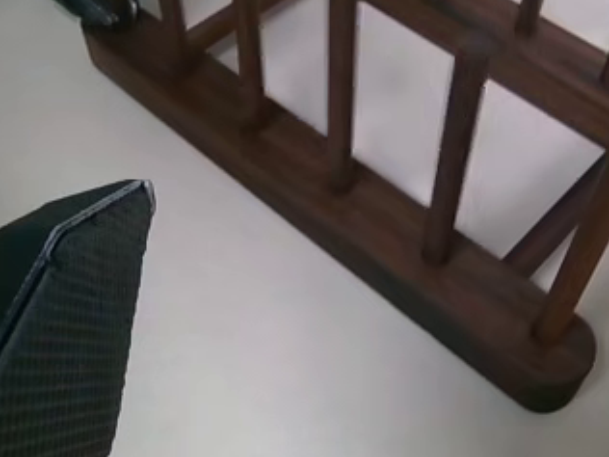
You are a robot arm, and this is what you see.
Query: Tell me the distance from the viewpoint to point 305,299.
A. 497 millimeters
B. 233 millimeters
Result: B.
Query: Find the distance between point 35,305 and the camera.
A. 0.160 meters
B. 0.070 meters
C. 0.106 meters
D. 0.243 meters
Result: B.
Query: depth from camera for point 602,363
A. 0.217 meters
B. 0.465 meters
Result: A.
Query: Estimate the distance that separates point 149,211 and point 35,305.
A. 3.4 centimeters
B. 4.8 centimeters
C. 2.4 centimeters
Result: A.
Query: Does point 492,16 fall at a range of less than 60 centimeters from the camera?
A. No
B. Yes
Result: B.
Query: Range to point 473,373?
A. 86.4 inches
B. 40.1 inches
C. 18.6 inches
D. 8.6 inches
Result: D.
